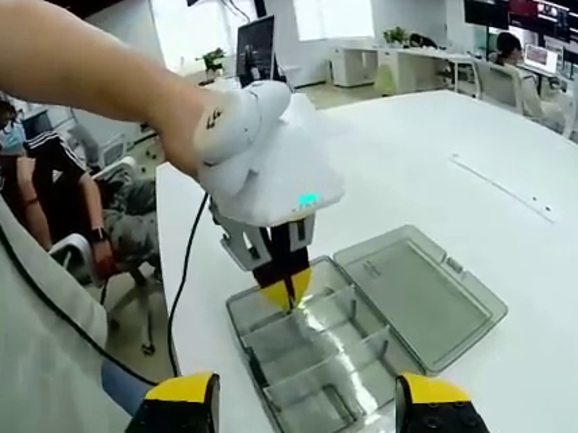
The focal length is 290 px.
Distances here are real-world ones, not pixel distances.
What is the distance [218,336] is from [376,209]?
28.7cm

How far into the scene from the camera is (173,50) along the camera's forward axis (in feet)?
11.280

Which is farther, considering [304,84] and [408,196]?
[304,84]

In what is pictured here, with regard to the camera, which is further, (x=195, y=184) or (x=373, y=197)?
(x=195, y=184)

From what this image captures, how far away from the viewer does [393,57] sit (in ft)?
11.046

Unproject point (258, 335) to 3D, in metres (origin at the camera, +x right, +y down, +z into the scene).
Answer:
(-0.026, 0.101, 0.227)

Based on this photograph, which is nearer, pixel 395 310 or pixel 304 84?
pixel 395 310

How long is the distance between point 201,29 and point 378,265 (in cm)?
448.0

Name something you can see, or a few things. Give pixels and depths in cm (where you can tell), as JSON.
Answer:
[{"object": "seated person", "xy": [33, 158]}, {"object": "box", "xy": [316, 425], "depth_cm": 19.1}, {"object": "open lid", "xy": [424, 293], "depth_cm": 26.7}]

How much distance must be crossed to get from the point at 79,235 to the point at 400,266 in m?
0.940

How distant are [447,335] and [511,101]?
2.015 m

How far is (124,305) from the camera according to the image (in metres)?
1.332

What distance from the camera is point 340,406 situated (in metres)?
0.202

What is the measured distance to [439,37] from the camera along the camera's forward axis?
175.13 inches

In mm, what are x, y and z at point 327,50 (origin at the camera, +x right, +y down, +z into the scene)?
(636, -2914, 4329)

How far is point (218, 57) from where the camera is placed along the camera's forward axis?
8.638 ft

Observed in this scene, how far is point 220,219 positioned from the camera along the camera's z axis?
20.0 cm

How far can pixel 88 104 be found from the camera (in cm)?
20.0
